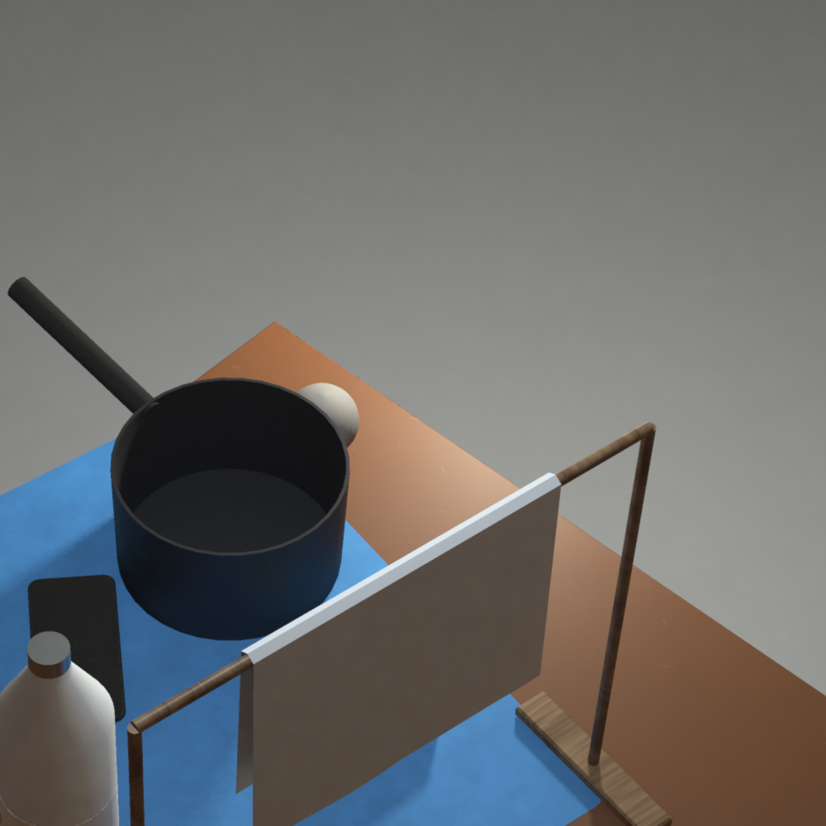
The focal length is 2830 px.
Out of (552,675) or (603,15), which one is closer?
(552,675)

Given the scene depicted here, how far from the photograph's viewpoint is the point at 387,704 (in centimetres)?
199.1

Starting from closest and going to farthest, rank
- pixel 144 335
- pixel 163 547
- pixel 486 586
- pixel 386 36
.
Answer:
pixel 486 586 < pixel 163 547 < pixel 144 335 < pixel 386 36

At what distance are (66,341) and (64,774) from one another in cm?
53.0

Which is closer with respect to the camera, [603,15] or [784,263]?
[784,263]

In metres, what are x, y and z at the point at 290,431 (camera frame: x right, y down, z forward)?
(-0.107, 0.016, 2.458)

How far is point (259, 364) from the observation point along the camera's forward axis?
260.6 centimetres

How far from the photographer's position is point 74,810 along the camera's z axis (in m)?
2.051

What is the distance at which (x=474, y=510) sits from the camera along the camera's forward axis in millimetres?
2499

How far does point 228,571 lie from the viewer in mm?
2314

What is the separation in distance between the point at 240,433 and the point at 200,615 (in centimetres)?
19.3

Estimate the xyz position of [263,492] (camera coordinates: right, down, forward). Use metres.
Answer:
(-0.131, 0.070, 2.494)

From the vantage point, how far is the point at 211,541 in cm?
245.2

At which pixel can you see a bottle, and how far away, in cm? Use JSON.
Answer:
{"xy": [57, 742], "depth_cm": 200.0}

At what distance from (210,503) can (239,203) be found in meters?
1.238

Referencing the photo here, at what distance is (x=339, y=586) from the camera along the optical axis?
2.431 m

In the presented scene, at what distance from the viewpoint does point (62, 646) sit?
1.979 m

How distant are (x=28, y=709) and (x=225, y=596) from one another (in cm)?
36.8
